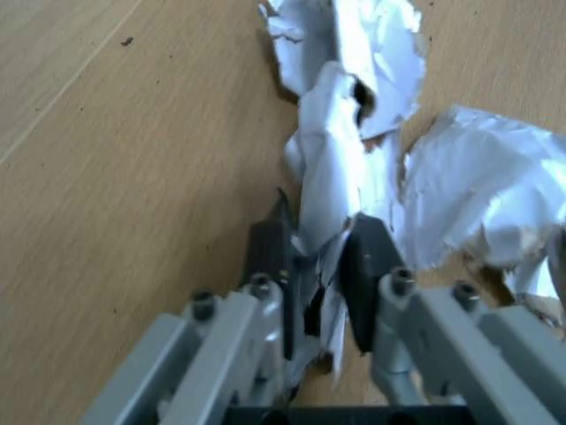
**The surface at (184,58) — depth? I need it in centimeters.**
The surface at (184,58) sits about 17.0 centimeters away.

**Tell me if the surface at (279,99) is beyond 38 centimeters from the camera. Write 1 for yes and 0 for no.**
0

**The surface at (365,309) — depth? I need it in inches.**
It's roughly 3.7 inches from the lens.

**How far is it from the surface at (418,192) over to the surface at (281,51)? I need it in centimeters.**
Estimated: 9.1 centimeters.

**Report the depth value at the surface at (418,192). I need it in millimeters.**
Close to 137 millimeters.

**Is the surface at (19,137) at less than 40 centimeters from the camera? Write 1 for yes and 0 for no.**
1

